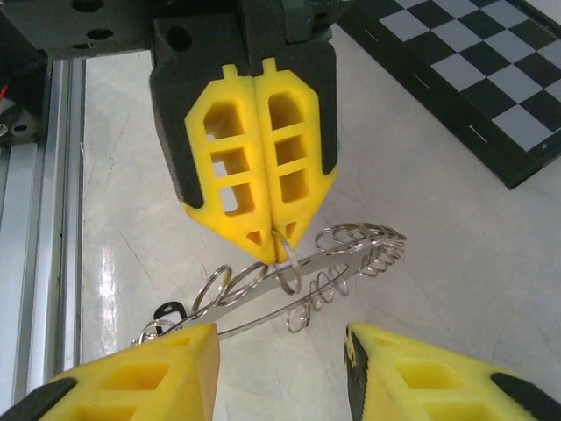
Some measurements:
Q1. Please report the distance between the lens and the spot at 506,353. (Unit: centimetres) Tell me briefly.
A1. Looking through the camera, the spot at 506,353 is about 25.8 centimetres away.

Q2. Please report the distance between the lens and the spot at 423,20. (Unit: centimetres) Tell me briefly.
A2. Looking through the camera, the spot at 423,20 is about 37.0 centimetres away.

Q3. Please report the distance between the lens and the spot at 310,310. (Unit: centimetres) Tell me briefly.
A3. Looking through the camera, the spot at 310,310 is about 26.3 centimetres away.

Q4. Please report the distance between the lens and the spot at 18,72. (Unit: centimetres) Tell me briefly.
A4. Looking through the camera, the spot at 18,72 is about 32.7 centimetres away.

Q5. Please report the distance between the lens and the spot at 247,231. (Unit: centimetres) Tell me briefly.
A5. Looking through the camera, the spot at 247,231 is about 10.7 centimetres away.

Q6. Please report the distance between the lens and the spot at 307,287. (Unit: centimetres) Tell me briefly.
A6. Looking through the camera, the spot at 307,287 is about 27.0 centimetres away.

